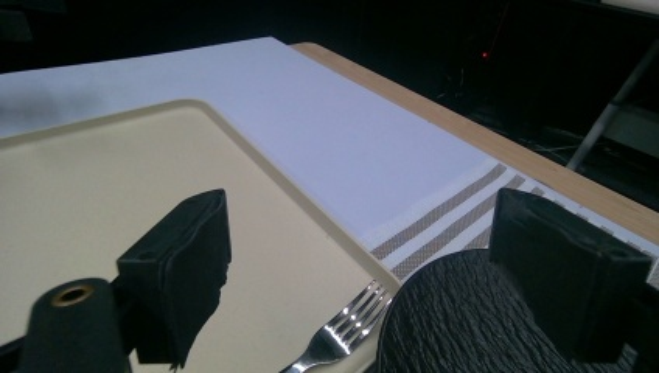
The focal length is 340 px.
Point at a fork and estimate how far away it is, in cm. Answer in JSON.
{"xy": [342, 334], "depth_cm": 22.0}
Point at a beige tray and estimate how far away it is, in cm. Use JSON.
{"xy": [100, 174], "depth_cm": 31.9}
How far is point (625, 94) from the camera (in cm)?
124.3
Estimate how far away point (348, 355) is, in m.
0.212
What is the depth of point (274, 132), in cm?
41.0
